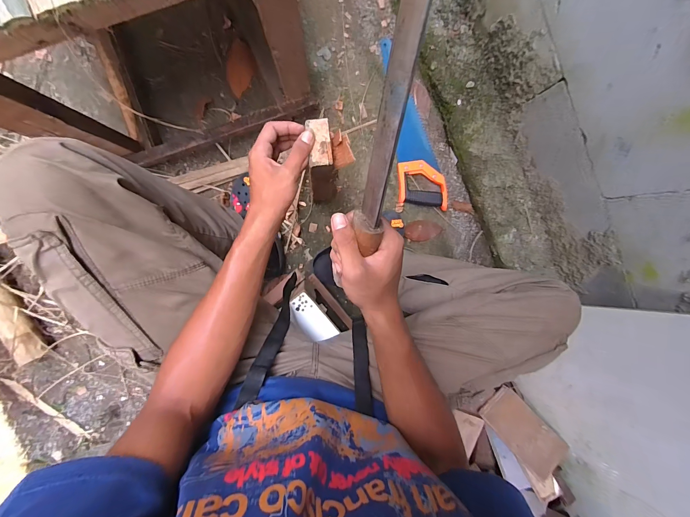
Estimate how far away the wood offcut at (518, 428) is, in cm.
77.3
